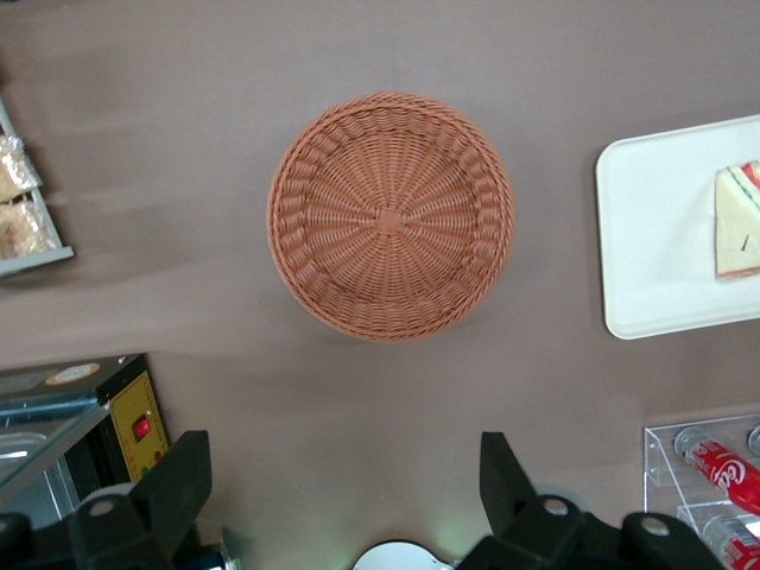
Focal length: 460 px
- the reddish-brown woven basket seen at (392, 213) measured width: 0.290 m
